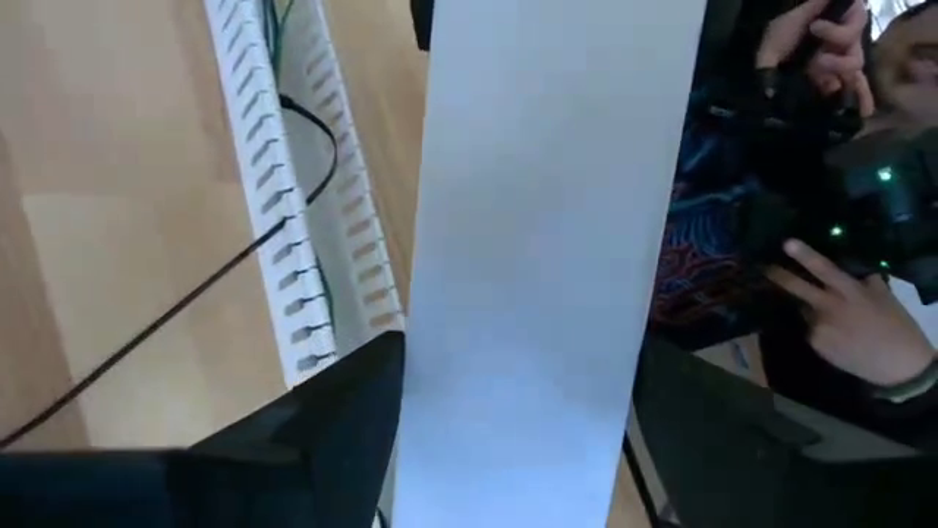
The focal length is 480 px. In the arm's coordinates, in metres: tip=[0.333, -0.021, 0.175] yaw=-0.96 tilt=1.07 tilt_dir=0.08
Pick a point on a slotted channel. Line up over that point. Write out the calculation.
Slotted channel: pixel (301, 272)
Going straight down, the gripper lands at: (517, 350)
Offset right in the picture ~ -0.004 m
Offset up in the picture ~ 0.075 m
Picture right, in the arm's axes = (cos(yaw), sin(yaw)) = (cos(-0.96), sin(-0.96)) = (0.574, -0.819)
Picture up, in the arm's axes = (-sin(yaw), cos(yaw)) = (0.819, 0.574)
Move = offset right * picture right + offset up * picture up = -0.004 * (0.574, -0.819) + 0.075 * (0.819, 0.574) = (0.059, 0.046) m
Target = tip + move = (0.333, -0.021) + (0.059, 0.046) = (0.392, 0.025) m
Length of the move = sqrt(0.059**2 + 0.046**2) = 0.075 m
Lined up before the move (within 0.02 m)? 0.075 >= 0.02, so no
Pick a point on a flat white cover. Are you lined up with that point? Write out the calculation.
Flat white cover: pixel (550, 220)
Going straight down, the gripper lands at: (517, 350)
Offset right in the picture ~ -0.016 m (as if seen from straight overhead; perspective puts the point's pixel right of the landing spot)
Offset up in the picture ~ 0.017 m
Picture right, in the arm's axes = (cos(yaw), sin(yaw)) = (cos(-0.96), sin(-0.96)) = (0.574, -0.819)
Picture up, in the arm's axes = (-sin(yaw), cos(yaw)) = (0.819, 0.574)
Move = offset right * picture right + offset up * picture up = -0.016 * (0.574, -0.819) + 0.017 * (0.819, 0.574) = (0.005, 0.023) m
Target = tip + move = (0.333, -0.021) + (0.005, 0.023) = (0.338, 0.002) m
Length of the move = sqrt(0.005**2 + 0.023**2) = 0.024 m
Lined up (within 0.02 m)? 0.024 >= 0.02, so no
